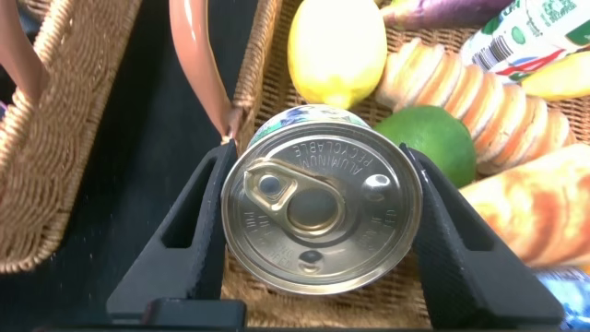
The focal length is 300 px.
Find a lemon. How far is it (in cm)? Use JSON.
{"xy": [336, 41], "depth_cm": 17.2}
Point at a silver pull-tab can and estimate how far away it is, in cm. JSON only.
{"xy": [322, 212], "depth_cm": 10.5}
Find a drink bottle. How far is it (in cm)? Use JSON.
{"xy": [525, 27], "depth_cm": 18.4}
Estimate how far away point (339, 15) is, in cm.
17.5
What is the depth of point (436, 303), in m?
0.092
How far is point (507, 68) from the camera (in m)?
0.210
